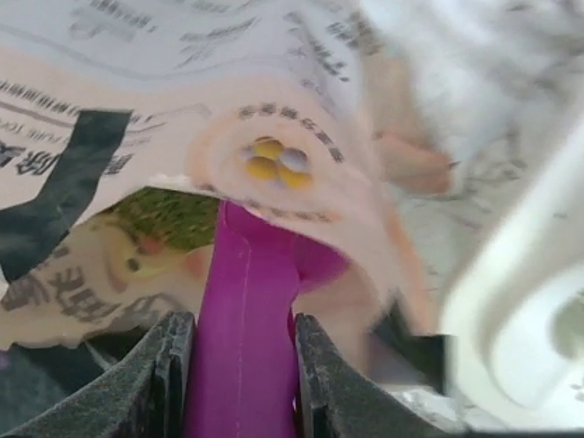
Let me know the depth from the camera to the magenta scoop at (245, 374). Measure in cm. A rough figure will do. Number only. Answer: 12
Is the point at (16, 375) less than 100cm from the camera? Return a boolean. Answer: True
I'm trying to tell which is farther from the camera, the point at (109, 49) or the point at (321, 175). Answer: point at (109, 49)
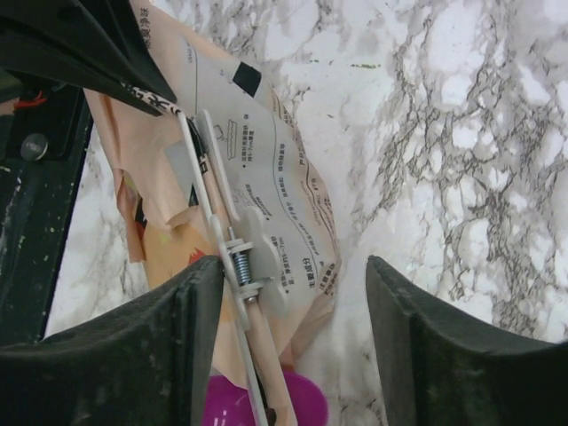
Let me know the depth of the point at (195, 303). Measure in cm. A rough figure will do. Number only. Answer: 11
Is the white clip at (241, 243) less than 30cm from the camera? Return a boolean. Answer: True
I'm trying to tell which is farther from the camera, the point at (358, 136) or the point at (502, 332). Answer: point at (358, 136)
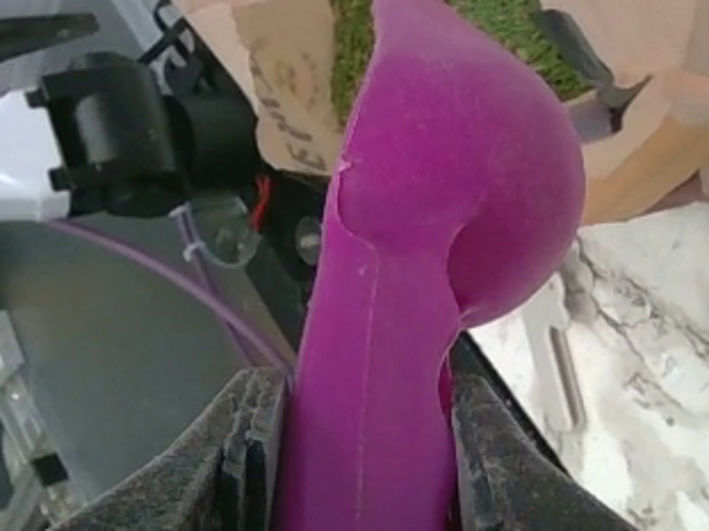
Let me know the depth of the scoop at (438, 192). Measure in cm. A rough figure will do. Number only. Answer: 17
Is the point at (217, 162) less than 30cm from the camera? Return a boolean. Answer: False
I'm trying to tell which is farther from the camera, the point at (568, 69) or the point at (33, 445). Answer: point at (33, 445)
